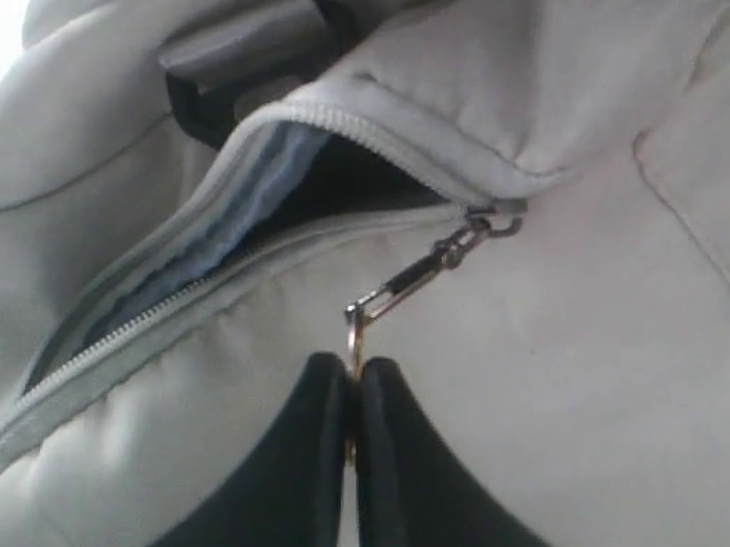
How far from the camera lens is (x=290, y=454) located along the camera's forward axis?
0.085 m

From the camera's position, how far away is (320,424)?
93 millimetres

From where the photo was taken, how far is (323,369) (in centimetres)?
11.0

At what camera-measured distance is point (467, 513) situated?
0.245 ft

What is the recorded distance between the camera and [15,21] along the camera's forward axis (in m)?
0.364

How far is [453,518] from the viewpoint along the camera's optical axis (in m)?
0.074

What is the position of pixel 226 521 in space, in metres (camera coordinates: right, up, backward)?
(-0.014, -0.025, -0.070)

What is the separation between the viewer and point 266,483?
0.258 ft

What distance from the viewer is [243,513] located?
0.072 m

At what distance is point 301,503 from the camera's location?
0.245 feet
